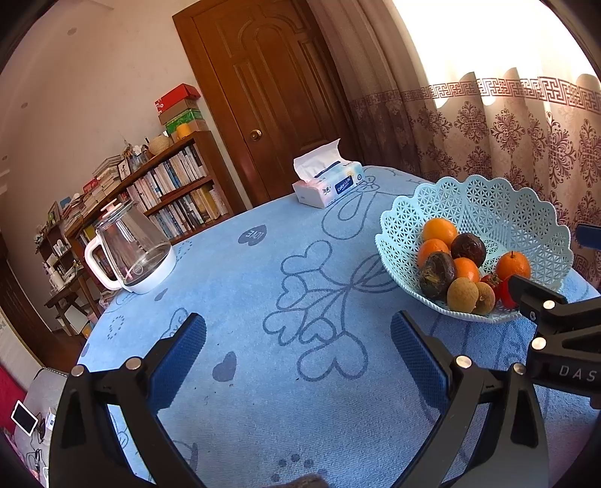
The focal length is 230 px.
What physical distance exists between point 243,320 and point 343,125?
1340 mm

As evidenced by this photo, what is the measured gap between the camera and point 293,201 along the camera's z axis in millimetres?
517

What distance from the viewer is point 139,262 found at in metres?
0.401

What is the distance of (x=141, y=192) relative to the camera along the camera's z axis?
1.230 meters

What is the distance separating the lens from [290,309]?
0.830ft

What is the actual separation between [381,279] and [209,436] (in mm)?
237

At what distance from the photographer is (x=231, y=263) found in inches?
15.02

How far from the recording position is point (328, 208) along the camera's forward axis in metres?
0.429

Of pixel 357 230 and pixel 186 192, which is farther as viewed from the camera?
pixel 186 192

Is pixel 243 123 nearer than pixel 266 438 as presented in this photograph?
No

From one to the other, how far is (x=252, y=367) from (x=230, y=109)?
4.667 ft

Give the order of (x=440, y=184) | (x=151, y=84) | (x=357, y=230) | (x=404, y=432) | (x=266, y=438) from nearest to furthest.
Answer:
(x=404, y=432) → (x=266, y=438) → (x=440, y=184) → (x=357, y=230) → (x=151, y=84)

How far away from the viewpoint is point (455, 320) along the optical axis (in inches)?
6.33

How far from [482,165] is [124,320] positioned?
1.098 metres

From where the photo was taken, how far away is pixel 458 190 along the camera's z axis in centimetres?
24.3

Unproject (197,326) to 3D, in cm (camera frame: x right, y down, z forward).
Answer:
(-4.9, 3.8, 10.0)

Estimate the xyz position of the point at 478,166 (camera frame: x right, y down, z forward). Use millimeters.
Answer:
(630, -284, 586)
